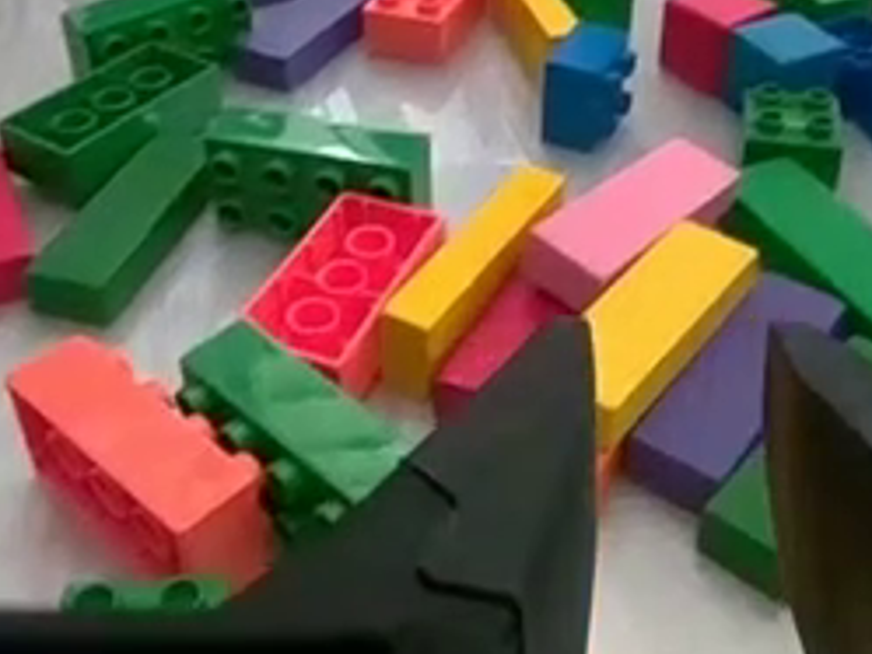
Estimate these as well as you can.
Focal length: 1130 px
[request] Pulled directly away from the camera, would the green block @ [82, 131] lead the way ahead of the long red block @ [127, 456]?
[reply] Yes
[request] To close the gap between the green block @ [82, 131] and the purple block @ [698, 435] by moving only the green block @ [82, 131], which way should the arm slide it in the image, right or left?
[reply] Right
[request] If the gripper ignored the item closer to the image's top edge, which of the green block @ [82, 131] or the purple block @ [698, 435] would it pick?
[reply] The purple block
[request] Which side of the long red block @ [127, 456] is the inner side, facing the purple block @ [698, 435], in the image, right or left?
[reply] Right
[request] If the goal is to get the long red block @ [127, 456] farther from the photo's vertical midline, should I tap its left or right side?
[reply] Right
